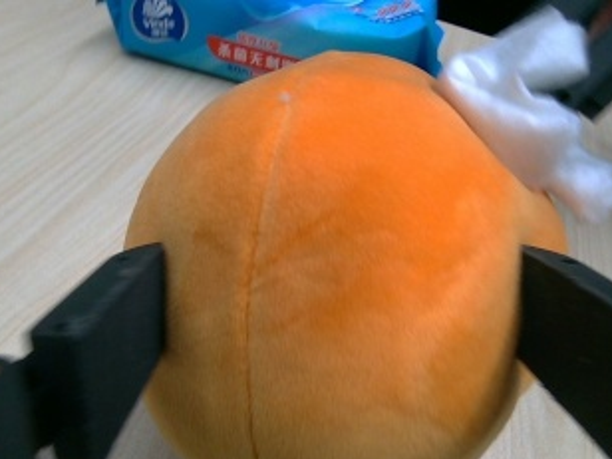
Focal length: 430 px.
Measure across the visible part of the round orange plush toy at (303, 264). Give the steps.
Real size ~ 6.7 cm
Opposite edges: (167, 264), (517, 264)
Size in the image = 517 - 167 = 350 px
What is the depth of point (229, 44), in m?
0.25
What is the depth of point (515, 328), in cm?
8.3
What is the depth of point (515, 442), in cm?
15.3
